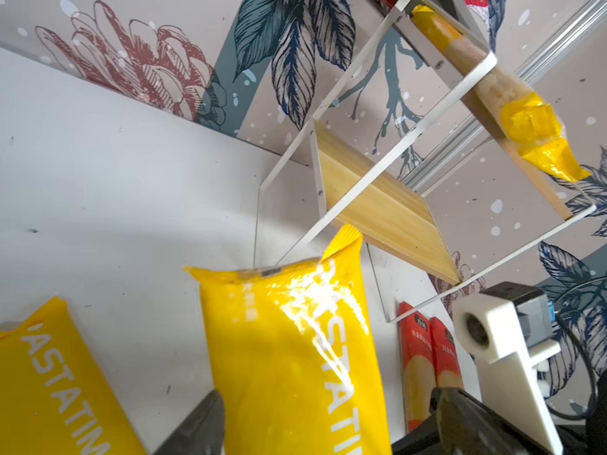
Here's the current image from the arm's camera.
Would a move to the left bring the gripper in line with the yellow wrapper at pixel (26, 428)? Yes.
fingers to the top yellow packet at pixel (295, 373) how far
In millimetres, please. About 52 millimetres.
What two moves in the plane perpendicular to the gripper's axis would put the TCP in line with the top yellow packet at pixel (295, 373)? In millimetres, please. Left 16 millimetres / down 32 millimetres.
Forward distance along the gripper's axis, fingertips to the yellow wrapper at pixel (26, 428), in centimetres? About 5.9 centimetres.
